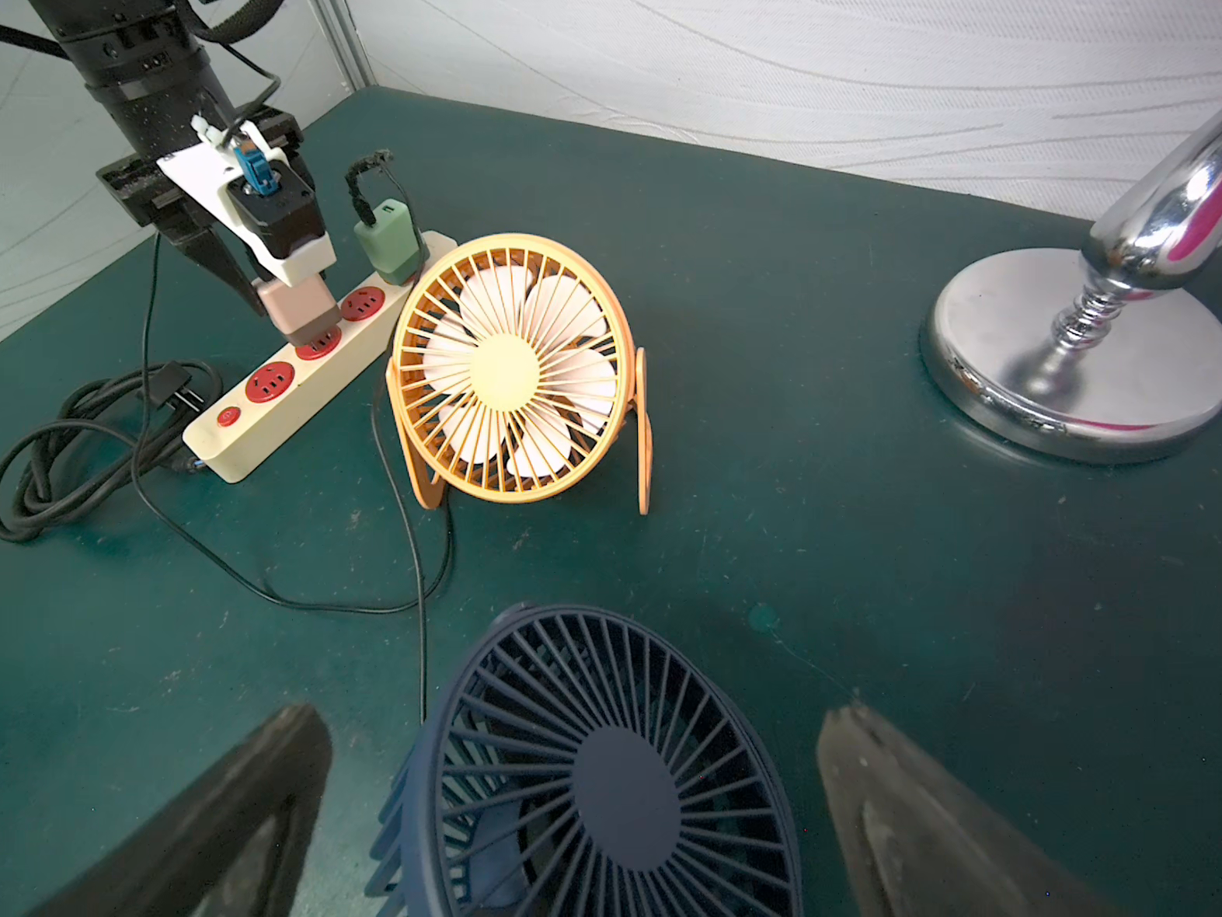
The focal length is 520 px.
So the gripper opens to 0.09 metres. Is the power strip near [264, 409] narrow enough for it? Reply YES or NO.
YES.
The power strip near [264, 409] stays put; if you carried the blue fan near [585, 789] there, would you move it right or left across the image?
Left.
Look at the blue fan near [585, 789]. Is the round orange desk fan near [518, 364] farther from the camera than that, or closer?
Farther.
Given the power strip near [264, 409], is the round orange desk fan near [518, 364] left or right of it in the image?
Right.
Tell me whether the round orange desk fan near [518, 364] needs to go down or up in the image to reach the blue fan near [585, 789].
Down.
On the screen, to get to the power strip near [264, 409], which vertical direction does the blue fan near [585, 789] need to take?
Up.
